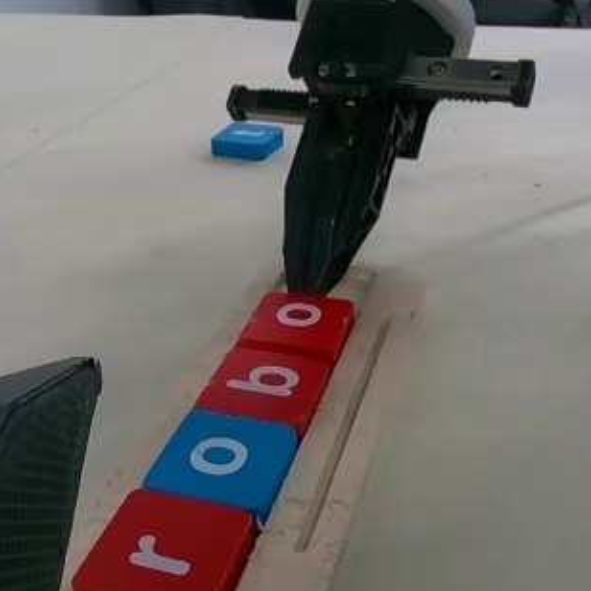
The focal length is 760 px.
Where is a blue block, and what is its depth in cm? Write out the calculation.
Pixel: (229, 461)
Edges: (168, 441), (282, 476)
Span in pixels = sqrt((282 - 168)**2 + (476 - 441)**2) = 119 px
Real span ~ 3.2 cm
Depth = focal length * real span / span in pixels = 760 * 3.2 / 119 = 20.4 cm
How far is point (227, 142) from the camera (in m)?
0.415
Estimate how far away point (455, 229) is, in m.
0.335
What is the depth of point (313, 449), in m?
0.207
